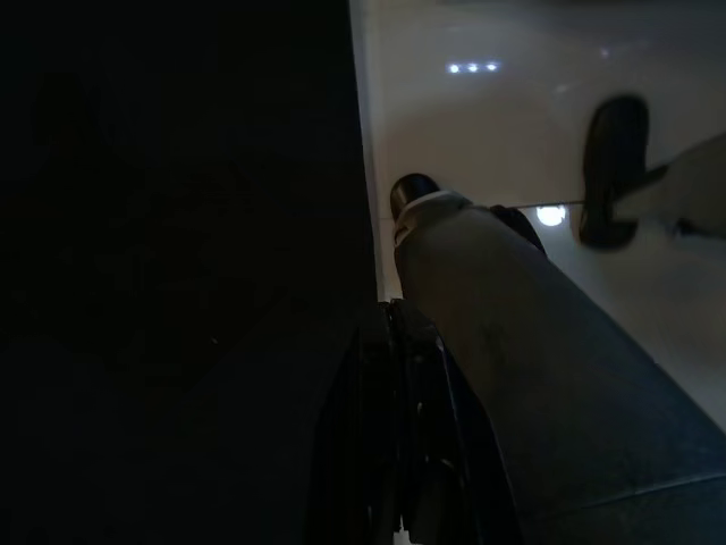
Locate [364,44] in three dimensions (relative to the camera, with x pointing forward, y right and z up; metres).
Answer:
(0.560, -0.003, 0.275)

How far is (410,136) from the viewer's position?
0.58 meters

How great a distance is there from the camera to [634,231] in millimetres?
570

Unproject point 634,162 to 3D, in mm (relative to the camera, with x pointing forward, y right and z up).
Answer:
(553, 321, 129)

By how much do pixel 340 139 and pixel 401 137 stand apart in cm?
8.5

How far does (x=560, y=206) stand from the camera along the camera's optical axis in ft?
1.91

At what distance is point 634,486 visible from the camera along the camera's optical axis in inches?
3.72

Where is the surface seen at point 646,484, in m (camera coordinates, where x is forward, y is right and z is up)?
(0.095, 0.057, -0.044)

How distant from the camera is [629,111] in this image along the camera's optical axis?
21.85 inches

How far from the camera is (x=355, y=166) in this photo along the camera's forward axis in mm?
552

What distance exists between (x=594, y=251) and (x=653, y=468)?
546 millimetres

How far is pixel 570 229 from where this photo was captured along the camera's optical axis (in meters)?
0.59

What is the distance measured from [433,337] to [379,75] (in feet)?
1.78

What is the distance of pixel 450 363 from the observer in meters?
0.08

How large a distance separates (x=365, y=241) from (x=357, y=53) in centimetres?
22.8

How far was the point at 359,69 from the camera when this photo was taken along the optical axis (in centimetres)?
56.5
